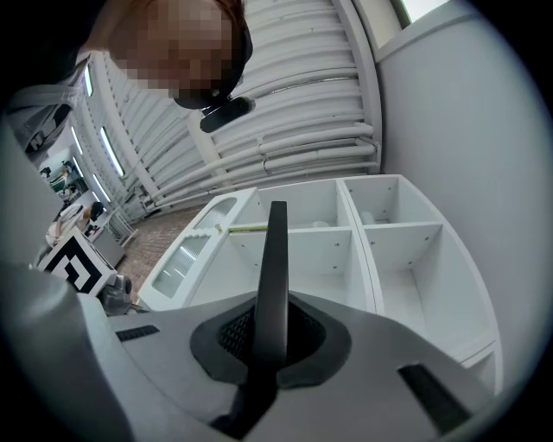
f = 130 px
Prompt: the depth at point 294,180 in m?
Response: approximately 1.242 m

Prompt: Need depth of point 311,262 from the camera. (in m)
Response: approximately 0.435 m

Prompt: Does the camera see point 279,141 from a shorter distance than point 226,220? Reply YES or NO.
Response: NO

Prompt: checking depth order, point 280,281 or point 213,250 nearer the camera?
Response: point 280,281

